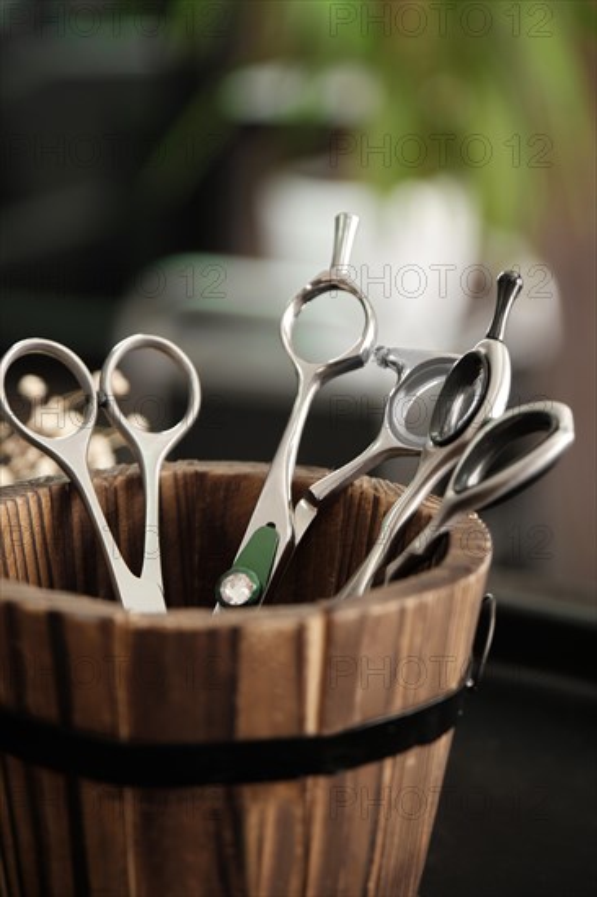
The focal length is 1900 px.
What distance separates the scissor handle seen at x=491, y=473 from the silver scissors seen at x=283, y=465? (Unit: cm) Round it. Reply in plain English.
About 6 cm apart.
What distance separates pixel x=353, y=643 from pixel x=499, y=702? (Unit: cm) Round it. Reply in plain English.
About 23 cm apart.
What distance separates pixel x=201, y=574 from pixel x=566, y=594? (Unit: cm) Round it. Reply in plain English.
About 17 cm apart.
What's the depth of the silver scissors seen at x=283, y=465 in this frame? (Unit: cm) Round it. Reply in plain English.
52 cm.
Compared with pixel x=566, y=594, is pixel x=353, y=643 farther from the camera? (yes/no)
no
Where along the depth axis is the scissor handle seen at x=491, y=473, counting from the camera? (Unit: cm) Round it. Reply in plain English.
49 cm, roughly.
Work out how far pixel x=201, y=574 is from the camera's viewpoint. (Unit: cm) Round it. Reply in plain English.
That's 54 cm.
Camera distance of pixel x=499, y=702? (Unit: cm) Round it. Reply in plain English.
About 65 cm from the camera.
